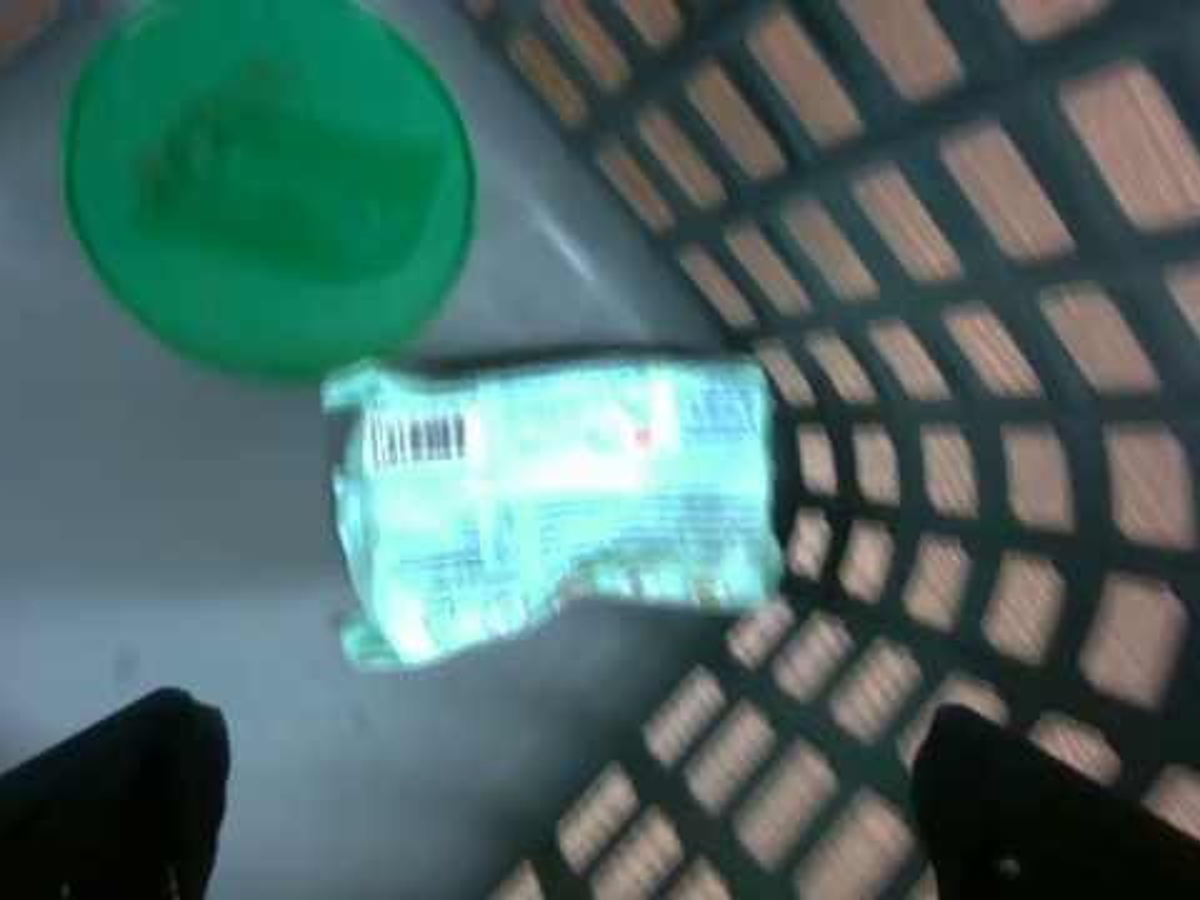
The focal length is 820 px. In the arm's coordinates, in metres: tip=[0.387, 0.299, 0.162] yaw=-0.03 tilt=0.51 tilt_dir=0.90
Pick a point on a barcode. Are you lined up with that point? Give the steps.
Barcode: pixel (413, 438)
Spot straight below the gripper: (414, 559)
Error right in the picture ~ 0.000 m
Error up in the picture ~ 0.031 m
Picture right, in the arm's axes = (cos(yaw), sin(yaw)) = (cos(-0.03), sin(-0.03)) = (1.000, -0.030)
Picture up, in the arm's axes = (-sin(yaw), cos(yaw)) = (0.030, 1.000)
Move = error right * picture right + error up * picture up = 0.000 * (1.000, -0.030) + 0.031 * (0.030, 1.000) = (0.001, 0.031) m
New position = tip + move = (0.387, 0.299) + (0.001, 0.031) = (0.388, 0.330) m
Length of the move = sqrt(0.001**2 + 0.031**2) = 0.031 m
Lined up (within 0.02 m)? 0.031 >= 0.02, so no
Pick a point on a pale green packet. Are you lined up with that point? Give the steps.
Pale green packet: pixel (546, 486)
Spot straight below the gripper: (414, 559)
Error right in the picture ~ 0.033 m
Error up in the picture ~ 0.019 m
Picture right, in the arm's axes = (cos(yaw), sin(yaw)) = (cos(-0.03), sin(-0.03)) = (1.000, -0.030)
Picture up, in the arm's axes = (-sin(yaw), cos(yaw)) = (0.030, 1.000)
Move = error right * picture right + error up * picture up = 0.033 * (1.000, -0.030) + 0.019 * (0.030, 1.000) = (0.034, 0.018) m
New position = tip + move = (0.387, 0.299) + (0.034, 0.018) = (0.421, 0.317) m
Length of the move = sqrt(0.034**2 + 0.018**2) = 0.038 m
Lined up (within 0.02 m)? 0.038 >= 0.02, so no
